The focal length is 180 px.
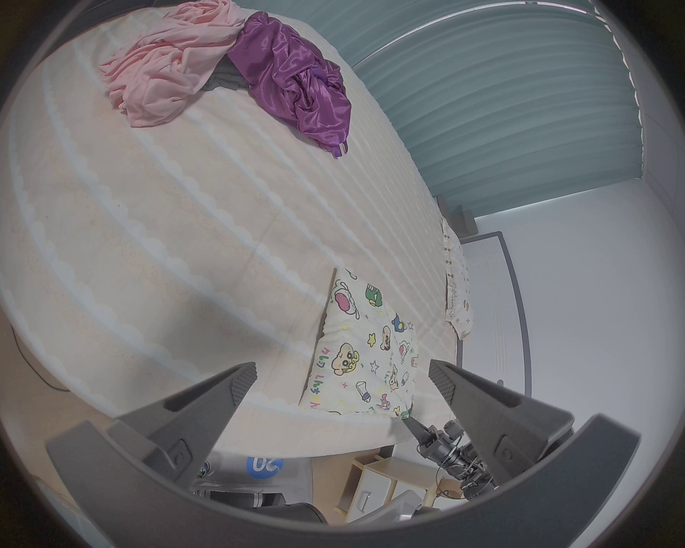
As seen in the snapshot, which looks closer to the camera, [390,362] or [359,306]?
[359,306]

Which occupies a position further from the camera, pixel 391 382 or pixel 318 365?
pixel 391 382

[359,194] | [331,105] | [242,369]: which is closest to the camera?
[242,369]

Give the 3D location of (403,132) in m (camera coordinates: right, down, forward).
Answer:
(0.469, -1.078, 1.149)

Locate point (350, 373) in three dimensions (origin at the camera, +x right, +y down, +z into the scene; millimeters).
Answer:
(12, 134, 233)

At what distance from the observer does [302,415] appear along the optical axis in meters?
0.21

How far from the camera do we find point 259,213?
0.22 meters

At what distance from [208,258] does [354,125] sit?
58.9 centimetres

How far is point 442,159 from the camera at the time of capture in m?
1.24

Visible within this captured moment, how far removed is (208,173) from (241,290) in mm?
147

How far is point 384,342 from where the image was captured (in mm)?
310

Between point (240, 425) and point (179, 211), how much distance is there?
237mm

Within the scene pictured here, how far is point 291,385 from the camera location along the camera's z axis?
207 mm

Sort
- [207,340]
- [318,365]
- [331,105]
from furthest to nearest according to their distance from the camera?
1. [331,105]
2. [318,365]
3. [207,340]

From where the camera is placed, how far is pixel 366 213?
0.42 m

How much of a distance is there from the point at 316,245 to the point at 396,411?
1.134 feet

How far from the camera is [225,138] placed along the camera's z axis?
191 millimetres

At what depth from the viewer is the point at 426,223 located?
881 mm

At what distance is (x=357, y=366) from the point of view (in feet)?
0.80

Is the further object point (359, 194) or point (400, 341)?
point (359, 194)

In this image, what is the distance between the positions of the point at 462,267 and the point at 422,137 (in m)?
1.02

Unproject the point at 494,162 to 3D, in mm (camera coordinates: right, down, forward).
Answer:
(1227, -898, 1071)

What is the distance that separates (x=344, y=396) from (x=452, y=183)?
180.2cm
